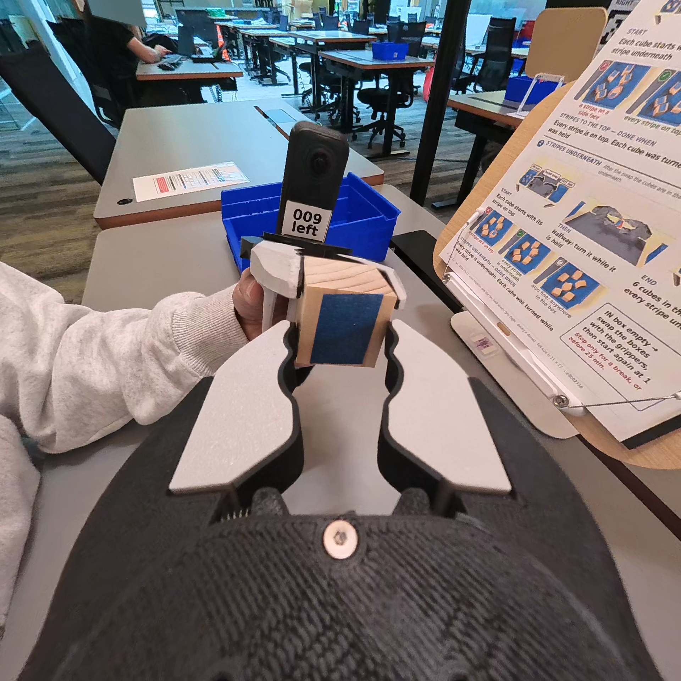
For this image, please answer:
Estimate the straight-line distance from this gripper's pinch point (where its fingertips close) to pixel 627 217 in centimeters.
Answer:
28.7

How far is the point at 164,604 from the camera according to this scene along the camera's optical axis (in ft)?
0.140

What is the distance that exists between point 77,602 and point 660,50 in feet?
1.528

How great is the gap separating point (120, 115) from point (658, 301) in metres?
3.780

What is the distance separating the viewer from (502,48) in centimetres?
326.6

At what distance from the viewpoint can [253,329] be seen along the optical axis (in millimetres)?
258

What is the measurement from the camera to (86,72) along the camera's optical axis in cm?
245.5

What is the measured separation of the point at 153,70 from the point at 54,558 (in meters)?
3.174

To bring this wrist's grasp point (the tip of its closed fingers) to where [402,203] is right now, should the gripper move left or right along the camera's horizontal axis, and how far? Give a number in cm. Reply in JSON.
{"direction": "right", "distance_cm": 16.7}

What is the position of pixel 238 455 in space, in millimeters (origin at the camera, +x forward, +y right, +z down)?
(68, -24, 28)

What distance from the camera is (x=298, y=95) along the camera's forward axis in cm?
481.8

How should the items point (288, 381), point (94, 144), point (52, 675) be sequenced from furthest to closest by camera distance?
point (94, 144)
point (288, 381)
point (52, 675)

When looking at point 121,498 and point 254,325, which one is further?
point 254,325

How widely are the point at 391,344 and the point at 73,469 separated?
393 millimetres

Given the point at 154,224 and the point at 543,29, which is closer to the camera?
the point at 154,224

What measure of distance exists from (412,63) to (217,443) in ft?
11.943

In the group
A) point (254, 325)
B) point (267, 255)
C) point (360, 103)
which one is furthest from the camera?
point (360, 103)

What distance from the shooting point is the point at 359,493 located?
0.302 metres

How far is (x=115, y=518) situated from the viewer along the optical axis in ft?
0.185

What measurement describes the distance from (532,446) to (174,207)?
0.842 meters

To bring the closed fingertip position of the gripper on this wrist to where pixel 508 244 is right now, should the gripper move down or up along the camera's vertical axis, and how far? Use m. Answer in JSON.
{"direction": "up", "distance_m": 0.104}

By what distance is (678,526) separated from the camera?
0.940 feet

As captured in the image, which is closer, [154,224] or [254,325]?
[254,325]

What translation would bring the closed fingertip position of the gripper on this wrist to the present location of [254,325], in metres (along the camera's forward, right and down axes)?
(0.111, -0.077, -0.006)

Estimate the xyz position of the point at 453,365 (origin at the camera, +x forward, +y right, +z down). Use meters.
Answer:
(0.098, 0.039, 0.009)

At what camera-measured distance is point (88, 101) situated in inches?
136.59

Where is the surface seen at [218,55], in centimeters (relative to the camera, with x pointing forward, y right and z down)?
(260.7, -111.5, -259.8)
